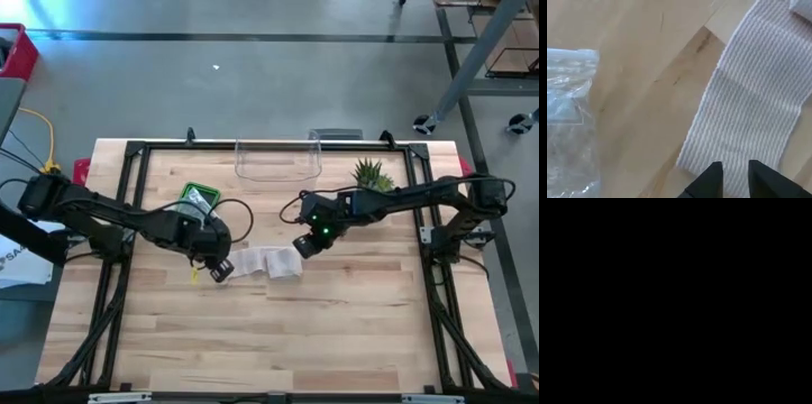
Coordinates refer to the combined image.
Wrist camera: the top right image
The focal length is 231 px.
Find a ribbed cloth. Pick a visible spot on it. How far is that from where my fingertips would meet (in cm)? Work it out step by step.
Where the fingertips would meet: pixel (733, 169), depth ~ 11.0 cm
Ribbed cloth: pixel (757, 113), depth ~ 18.0 cm
Forward = object depth - fingertip depth = 18.0 - 11.0 = 7.0 cm
Right of the fingertips ~ 2.5 cm
Down from the fingertips ~ -3.1 cm
Distance = sqrt(forward**2 + right**2 + down**2) = sqrt(7.0**2 + 2.5**2 + (-3.1)**2) = 8.1 cm
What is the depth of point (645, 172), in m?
0.169
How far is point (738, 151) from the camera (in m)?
0.178
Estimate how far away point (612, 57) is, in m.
0.164
